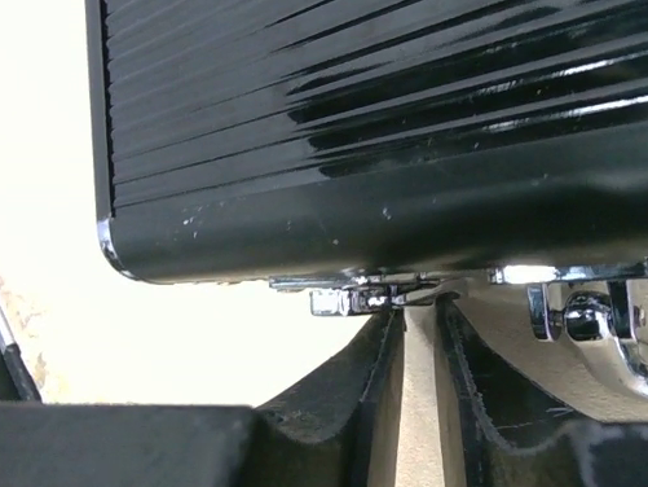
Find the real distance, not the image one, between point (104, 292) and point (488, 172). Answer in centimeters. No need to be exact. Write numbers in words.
Twenty-four centimetres
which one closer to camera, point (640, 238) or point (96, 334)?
Point (640, 238)
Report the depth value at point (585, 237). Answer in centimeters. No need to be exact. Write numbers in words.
Seven centimetres
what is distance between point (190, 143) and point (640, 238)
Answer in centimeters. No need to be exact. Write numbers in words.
Eight centimetres
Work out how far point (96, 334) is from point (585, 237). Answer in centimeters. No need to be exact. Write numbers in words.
Twenty-five centimetres
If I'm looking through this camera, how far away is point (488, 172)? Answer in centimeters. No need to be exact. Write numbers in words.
Seven centimetres
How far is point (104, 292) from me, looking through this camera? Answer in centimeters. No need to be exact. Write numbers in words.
Twenty-seven centimetres
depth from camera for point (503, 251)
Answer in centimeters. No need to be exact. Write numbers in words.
Seven centimetres
